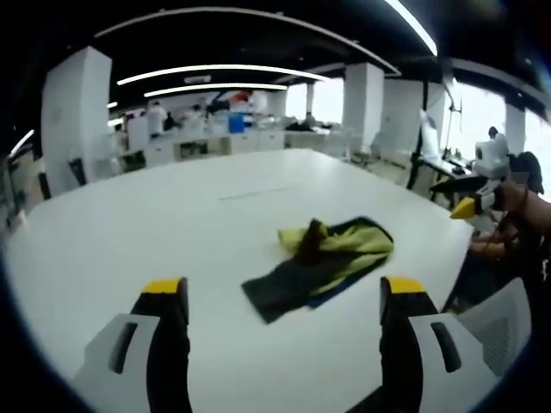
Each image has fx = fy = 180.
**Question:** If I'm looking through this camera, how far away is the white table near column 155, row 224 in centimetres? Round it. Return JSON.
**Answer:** {"estimate_cm": 40}

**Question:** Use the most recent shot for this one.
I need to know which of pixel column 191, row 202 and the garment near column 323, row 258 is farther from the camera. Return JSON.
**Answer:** {"estimate": "pixel column 191, row 202"}

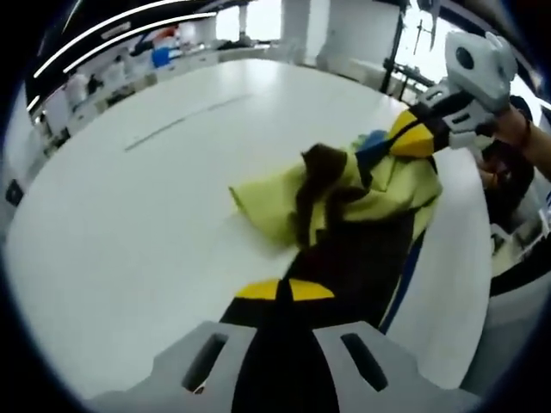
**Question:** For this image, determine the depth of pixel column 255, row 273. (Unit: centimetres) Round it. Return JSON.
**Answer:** {"estimate_cm": 13}

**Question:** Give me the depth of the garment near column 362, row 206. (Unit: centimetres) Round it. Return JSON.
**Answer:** {"estimate_cm": 12}

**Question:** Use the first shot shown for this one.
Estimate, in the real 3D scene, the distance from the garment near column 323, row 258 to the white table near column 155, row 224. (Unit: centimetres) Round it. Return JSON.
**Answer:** {"estimate_cm": 42}

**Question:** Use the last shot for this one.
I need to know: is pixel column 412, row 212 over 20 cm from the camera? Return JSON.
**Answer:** {"estimate": false}

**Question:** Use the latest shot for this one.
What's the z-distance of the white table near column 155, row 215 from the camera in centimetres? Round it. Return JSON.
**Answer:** {"estimate_cm": 15}

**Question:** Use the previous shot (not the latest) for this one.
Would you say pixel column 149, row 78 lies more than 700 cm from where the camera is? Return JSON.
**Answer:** {"estimate": false}

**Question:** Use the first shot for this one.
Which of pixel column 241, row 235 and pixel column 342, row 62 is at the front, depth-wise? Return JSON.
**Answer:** {"estimate": "pixel column 241, row 235"}

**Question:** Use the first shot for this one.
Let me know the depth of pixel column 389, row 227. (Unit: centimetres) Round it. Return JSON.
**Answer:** {"estimate_cm": 43}

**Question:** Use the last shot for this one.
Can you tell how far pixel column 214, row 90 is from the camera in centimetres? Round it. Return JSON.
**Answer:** {"estimate_cm": 38}

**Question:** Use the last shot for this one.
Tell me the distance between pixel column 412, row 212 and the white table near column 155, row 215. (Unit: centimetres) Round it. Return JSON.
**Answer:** {"estimate_cm": 25}

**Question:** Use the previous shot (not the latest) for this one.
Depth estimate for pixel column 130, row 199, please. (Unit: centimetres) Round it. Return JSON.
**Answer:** {"estimate_cm": 52}

